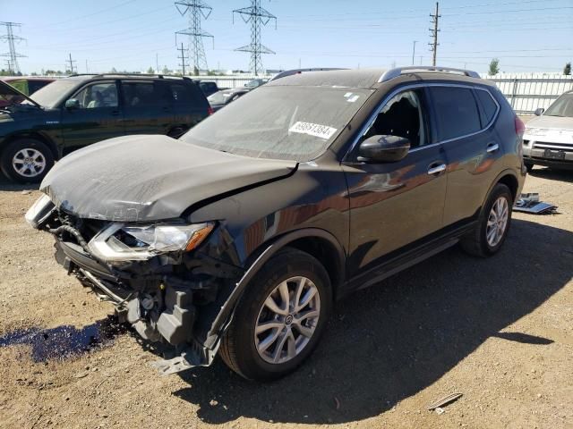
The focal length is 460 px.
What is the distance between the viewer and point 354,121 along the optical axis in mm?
3229

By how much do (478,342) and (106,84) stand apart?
8092 millimetres

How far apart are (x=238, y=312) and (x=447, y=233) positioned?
240cm

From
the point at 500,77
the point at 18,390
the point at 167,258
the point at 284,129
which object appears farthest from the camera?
the point at 500,77

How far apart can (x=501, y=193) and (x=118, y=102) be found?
282 inches

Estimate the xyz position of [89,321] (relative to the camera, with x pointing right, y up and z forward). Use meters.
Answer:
(-1.53, -0.83, 3.56)

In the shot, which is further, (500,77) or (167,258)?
(500,77)

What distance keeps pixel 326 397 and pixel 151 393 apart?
1062 mm

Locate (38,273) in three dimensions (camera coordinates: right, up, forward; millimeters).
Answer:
(-2361, -559, 4375)

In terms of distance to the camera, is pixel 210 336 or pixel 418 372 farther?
pixel 418 372

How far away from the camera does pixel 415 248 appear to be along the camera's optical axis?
12.5 feet

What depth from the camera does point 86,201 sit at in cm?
273

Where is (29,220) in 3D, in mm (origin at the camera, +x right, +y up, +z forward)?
(-1862, -42, 3318)

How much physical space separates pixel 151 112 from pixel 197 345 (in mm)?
7679

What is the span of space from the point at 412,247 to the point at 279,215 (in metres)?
1.57

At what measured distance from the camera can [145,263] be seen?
7.79 ft

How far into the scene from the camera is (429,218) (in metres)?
3.84

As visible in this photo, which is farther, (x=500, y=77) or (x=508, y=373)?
(x=500, y=77)

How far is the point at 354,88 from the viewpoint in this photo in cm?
355

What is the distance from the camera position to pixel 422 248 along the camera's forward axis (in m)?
3.87

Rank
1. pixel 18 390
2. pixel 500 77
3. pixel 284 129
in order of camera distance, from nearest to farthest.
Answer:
pixel 18 390
pixel 284 129
pixel 500 77

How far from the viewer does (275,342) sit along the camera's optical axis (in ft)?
9.39

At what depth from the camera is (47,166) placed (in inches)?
323
